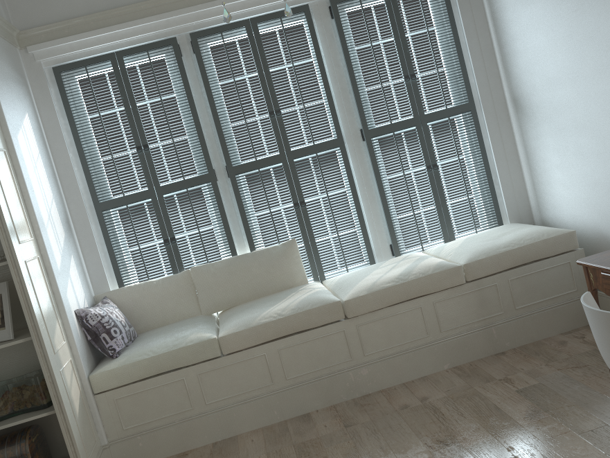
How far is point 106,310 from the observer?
3857mm

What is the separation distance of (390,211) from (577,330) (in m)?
1.46

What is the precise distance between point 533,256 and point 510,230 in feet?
1.30

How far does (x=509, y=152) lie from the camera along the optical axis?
183 inches

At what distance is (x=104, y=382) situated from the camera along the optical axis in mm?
3561

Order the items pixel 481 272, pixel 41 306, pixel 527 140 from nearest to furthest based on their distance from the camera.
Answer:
pixel 41 306 < pixel 481 272 < pixel 527 140

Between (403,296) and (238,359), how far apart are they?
3.51 feet

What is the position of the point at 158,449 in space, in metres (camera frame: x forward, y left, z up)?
(3.65, 0.88, -1.31)

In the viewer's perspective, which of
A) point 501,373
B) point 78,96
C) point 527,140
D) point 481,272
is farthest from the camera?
point 527,140

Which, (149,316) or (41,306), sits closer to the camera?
(41,306)

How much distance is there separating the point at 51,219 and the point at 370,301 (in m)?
2.01

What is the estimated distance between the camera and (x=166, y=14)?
4180 millimetres

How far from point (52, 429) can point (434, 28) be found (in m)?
3.72

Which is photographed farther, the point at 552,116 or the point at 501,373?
the point at 552,116

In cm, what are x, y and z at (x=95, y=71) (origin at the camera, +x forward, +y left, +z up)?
(415, 143, 108)

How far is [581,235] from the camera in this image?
413cm

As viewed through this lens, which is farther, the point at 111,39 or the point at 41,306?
the point at 111,39

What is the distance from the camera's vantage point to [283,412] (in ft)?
12.3

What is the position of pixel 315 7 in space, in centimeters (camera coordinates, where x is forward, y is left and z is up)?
(439, -7, 159)

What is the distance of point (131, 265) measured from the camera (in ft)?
14.1

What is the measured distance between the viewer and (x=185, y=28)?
4249 millimetres

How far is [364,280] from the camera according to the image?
396 cm

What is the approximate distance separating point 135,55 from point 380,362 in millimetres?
2650
